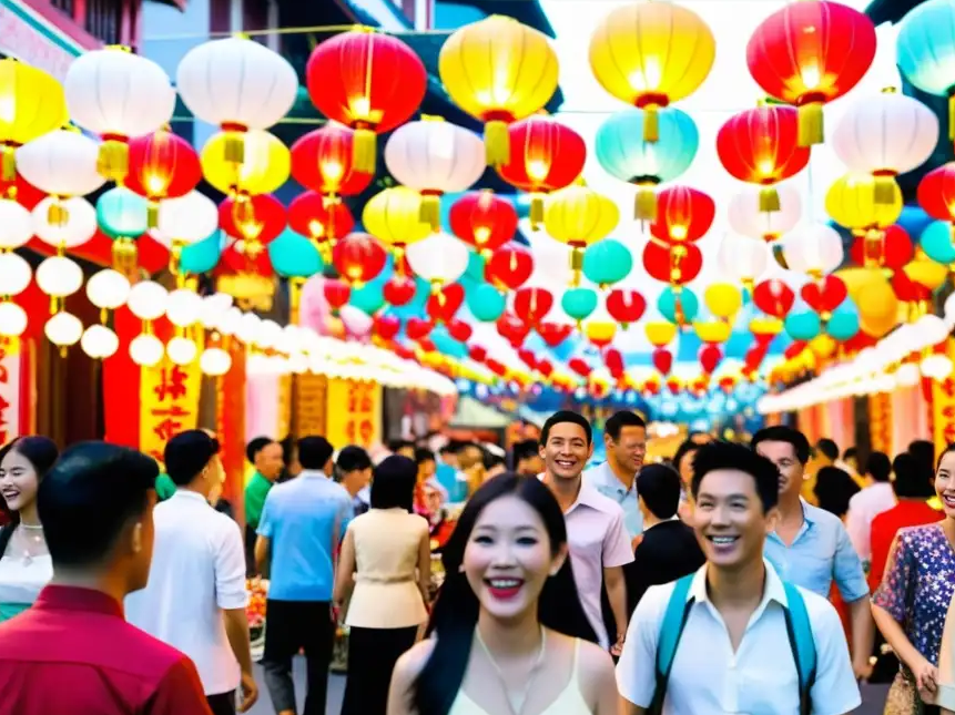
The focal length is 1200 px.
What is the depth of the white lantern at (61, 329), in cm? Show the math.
Endpoints: (43, 329), (83, 329)
Real size ≈ 30.7 cm
Size in pixels = 83 − 43 = 40 px
Depth = focal length × real size ÷ size in pixels = 1200 × 30.7 ÷ 40 = 921.0 cm
